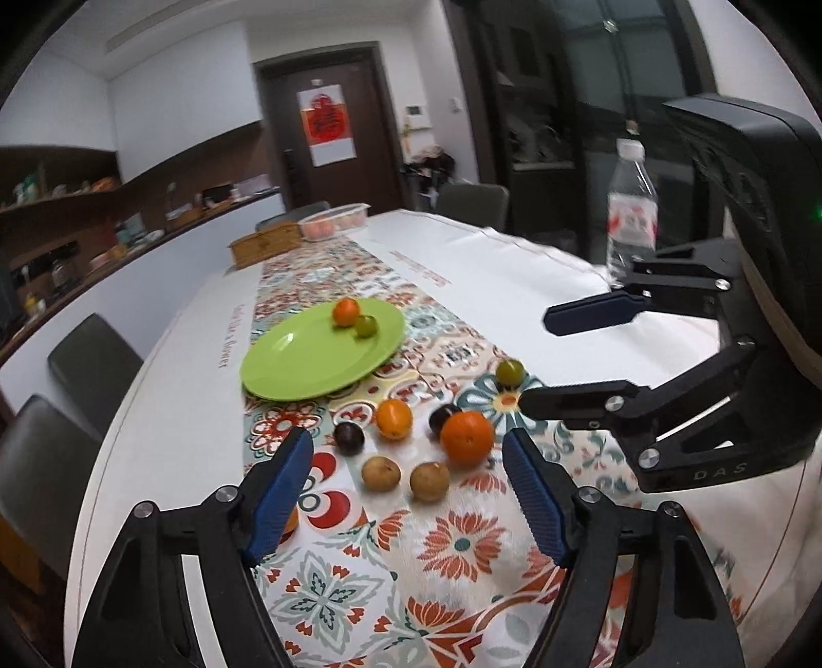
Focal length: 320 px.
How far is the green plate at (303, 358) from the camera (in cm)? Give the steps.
Real size ~ 21.4 cm
Edges: (243, 384), (402, 314)
Size in the image = sqrt((402 - 243)**2 + (384 - 314)**2) = 174 px
Depth = focal length * real size / size in the image = 320 * 21.4 / 174 = 39.4 cm
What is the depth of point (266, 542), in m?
0.068
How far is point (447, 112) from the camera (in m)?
1.771
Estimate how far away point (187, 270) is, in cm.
165.1
